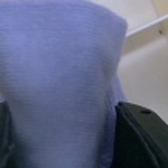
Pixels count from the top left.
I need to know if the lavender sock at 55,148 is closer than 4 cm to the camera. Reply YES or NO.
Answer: NO
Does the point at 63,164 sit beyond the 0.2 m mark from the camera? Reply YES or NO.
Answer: NO
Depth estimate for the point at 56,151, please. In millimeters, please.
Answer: 87 mm
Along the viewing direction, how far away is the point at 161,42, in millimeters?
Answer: 190 mm
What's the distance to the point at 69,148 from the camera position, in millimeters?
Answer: 88 mm
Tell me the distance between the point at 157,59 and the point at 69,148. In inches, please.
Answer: 4.5 in
